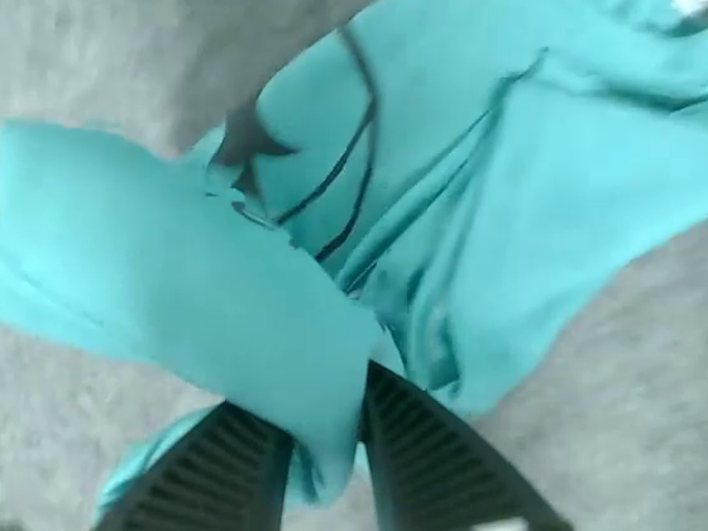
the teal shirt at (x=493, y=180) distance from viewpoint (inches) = 7
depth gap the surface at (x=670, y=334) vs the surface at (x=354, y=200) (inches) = 1
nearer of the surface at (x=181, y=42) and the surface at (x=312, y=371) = surface at (x=312, y=371)
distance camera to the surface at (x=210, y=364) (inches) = 4
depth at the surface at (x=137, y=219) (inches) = 4
